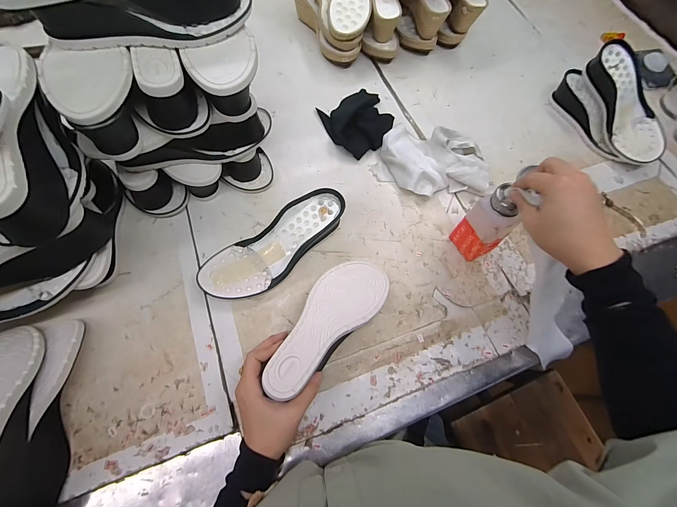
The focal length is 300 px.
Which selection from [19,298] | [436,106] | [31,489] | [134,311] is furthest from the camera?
[436,106]

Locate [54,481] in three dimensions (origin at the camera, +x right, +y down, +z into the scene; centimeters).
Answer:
(-30.4, 24.4, 32.5)

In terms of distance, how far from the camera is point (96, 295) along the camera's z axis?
1.400ft

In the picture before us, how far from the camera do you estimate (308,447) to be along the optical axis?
0.38 m

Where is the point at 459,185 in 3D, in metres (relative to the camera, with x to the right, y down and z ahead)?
(0.208, -0.118, 0.523)

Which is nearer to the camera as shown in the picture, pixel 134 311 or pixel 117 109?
pixel 117 109

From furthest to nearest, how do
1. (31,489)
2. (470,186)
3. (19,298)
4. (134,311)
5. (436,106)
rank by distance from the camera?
(436,106) → (470,186) → (134,311) → (19,298) → (31,489)

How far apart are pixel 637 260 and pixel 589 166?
0.19 metres

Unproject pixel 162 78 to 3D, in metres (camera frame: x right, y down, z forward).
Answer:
(-0.194, -0.193, 0.335)

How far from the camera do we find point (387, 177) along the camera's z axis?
0.53 meters

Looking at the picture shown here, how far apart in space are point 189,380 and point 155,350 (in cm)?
6.2

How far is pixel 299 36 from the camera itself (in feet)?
2.20

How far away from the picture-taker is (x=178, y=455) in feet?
1.20

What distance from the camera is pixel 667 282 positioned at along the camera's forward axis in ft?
1.70

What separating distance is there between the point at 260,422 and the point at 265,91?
572 millimetres

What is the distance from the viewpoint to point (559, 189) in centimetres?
29.9

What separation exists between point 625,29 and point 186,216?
108.2cm

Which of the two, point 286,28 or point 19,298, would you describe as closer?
point 19,298

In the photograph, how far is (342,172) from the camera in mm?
539

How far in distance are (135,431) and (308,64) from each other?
0.70 m

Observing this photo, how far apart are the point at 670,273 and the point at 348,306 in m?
0.58

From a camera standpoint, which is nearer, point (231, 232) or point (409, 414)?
point (409, 414)

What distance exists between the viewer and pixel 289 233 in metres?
0.45
